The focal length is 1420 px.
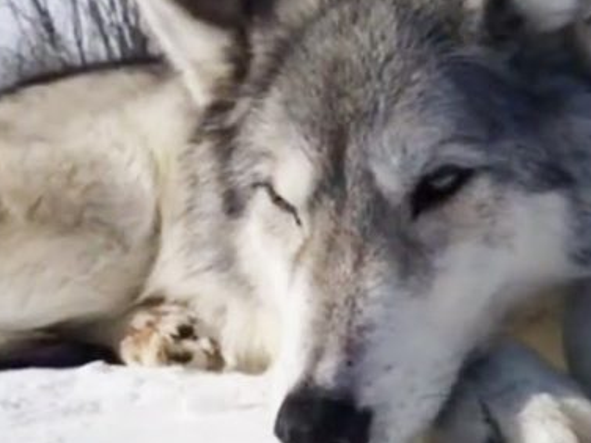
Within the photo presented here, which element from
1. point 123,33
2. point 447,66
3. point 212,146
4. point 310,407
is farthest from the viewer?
point 123,33

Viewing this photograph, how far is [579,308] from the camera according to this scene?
235 centimetres

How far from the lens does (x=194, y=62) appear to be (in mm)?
2807

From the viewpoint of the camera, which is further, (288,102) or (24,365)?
(24,365)

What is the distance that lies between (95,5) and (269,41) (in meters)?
11.5

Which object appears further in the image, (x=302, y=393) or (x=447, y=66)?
(x=447, y=66)

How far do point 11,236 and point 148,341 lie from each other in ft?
1.28

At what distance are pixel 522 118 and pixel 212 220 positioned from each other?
2.52 ft

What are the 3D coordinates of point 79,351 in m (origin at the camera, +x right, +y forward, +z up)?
(-0.49, 3.25, -0.29)

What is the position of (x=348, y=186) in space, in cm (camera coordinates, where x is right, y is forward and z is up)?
(8, 219, 5)

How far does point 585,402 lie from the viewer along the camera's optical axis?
2.00 metres

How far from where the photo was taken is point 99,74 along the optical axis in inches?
146

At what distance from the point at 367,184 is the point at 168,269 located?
1.13 metres

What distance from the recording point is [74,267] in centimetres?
319

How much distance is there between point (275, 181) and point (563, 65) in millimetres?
559

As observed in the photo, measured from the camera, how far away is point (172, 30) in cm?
279

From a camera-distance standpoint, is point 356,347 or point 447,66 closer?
point 356,347

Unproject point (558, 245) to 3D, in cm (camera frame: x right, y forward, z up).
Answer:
(45, 240, -4)

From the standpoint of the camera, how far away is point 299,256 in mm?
2261

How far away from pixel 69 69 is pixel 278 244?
165cm

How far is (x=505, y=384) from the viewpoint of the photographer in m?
2.06

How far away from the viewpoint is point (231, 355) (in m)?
3.03

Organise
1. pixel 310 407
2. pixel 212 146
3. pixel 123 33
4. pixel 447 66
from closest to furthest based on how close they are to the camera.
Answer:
1. pixel 310 407
2. pixel 447 66
3. pixel 212 146
4. pixel 123 33
